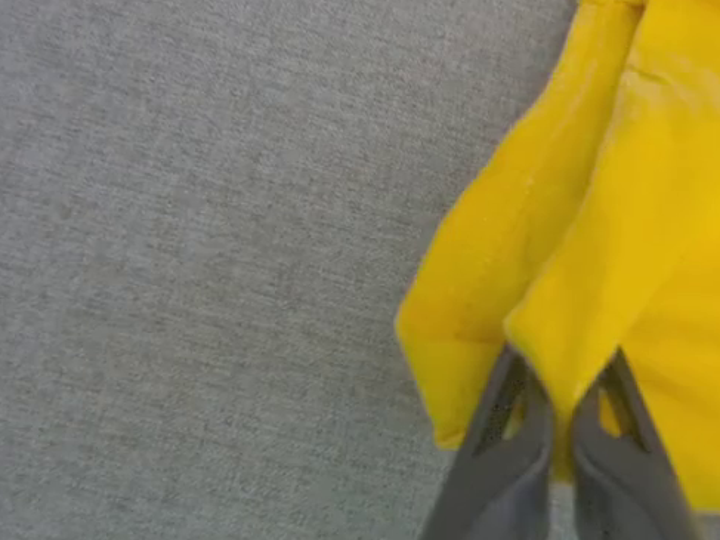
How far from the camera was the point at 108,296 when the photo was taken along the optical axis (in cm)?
17.4

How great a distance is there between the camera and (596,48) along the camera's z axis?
187mm

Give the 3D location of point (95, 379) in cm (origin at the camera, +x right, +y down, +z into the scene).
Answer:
(-5.5, 2.3, 17.0)

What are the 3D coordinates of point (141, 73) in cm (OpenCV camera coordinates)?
(-5.0, -4.6, 18.8)

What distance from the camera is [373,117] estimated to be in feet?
0.608

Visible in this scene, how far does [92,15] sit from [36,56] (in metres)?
0.016

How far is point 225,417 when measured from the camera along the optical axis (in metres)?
0.167

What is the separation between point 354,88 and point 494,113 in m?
0.036

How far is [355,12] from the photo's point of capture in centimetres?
19.3

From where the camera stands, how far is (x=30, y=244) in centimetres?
17.7

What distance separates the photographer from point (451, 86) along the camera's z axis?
0.616ft

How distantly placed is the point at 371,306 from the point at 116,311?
55mm

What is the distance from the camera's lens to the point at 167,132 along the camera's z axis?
184mm

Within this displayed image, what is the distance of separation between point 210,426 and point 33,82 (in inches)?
3.54

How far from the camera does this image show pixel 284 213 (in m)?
0.179

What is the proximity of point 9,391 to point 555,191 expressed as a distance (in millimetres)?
124

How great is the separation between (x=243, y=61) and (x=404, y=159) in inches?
1.79

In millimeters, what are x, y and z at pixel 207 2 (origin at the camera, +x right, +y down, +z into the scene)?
(-36, -66, 193)
